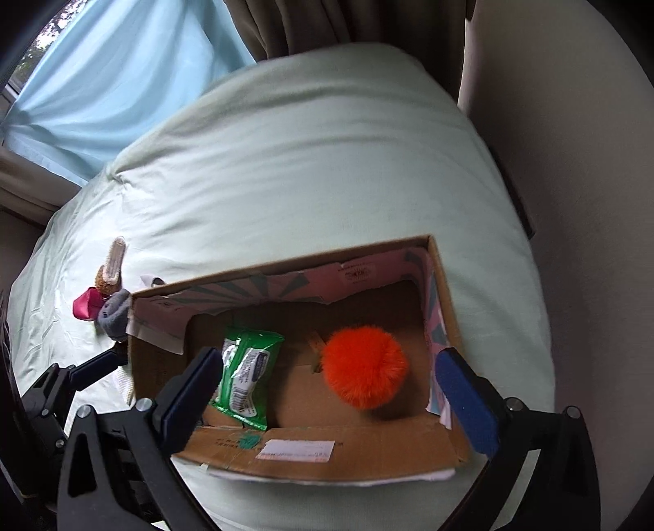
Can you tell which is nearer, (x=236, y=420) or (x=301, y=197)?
(x=236, y=420)

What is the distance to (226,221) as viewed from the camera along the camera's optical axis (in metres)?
0.334

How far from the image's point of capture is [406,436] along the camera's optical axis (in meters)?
0.173

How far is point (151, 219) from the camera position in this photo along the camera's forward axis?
1.276 ft

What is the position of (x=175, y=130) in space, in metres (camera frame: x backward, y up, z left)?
(-0.406, 0.331, 0.338)

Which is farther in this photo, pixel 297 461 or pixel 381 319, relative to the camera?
pixel 381 319

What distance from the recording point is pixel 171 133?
40.8cm

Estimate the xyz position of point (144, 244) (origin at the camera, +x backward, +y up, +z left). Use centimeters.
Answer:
(-37.8, 6.7, 34.5)

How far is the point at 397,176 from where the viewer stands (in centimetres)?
29.1

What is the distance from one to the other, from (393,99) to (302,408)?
459mm

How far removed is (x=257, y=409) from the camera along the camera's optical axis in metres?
0.232

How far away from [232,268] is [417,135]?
1.042ft

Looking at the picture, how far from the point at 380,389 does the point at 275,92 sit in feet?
1.622

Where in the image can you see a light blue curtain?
[115, 78]

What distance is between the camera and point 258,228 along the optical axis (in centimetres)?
31.8

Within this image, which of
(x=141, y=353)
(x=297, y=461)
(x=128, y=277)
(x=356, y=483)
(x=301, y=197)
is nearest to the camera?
(x=356, y=483)

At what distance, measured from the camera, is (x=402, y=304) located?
244mm

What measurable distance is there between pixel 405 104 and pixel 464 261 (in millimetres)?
270
